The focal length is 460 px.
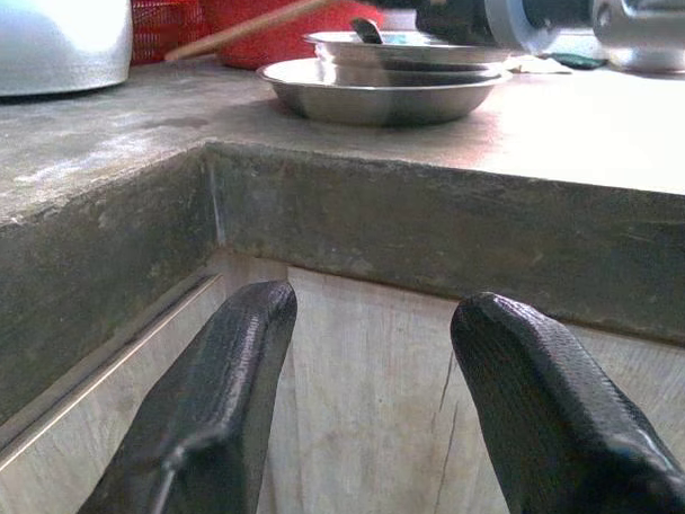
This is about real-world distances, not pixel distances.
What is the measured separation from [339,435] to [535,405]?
36.1 centimetres

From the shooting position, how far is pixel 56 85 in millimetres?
382

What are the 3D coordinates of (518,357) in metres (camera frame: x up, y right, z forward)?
(-0.017, 0.029, 0.075)

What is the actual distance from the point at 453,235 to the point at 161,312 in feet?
0.569

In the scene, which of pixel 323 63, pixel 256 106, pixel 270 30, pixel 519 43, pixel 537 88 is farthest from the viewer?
pixel 270 30

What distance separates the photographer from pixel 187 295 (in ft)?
0.944

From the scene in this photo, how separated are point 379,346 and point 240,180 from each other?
0.152 metres

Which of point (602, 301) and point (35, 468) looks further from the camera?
point (602, 301)

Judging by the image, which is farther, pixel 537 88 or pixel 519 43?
pixel 537 88

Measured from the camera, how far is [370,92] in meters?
0.268

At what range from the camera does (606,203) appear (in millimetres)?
210

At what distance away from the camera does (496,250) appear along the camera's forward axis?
0.240m

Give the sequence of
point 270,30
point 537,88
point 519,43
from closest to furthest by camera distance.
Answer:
point 519,43, point 537,88, point 270,30

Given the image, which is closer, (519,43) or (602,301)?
(519,43)

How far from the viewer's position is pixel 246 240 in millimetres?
299

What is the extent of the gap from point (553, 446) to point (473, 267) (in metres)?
0.193

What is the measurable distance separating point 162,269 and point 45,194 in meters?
0.075

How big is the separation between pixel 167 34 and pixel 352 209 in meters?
0.551

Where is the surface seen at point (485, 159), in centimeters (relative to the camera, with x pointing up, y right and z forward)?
(5.2, 7.6, 24.1)

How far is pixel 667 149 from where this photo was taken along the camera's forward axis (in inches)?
10.36

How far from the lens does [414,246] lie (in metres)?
0.257

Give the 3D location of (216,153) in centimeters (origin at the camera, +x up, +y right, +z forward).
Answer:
(6.2, -7.5, 27.3)

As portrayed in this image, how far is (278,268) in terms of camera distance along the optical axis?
0.307 meters
